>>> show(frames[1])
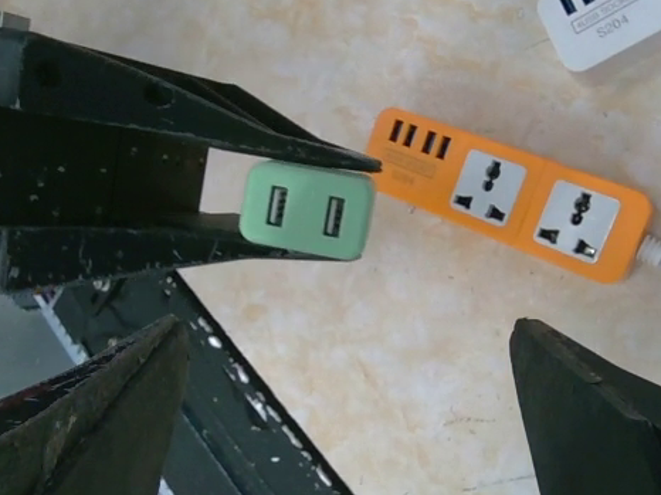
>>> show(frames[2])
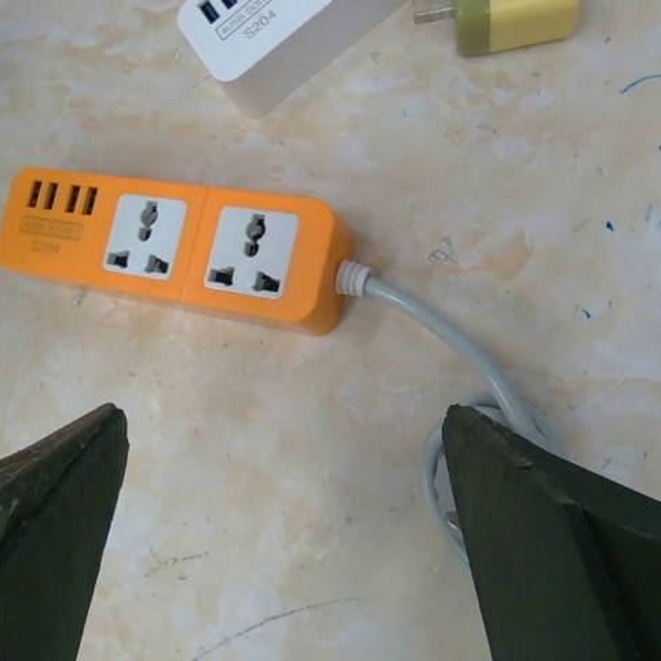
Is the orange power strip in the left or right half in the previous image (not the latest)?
right
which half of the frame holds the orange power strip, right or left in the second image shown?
left
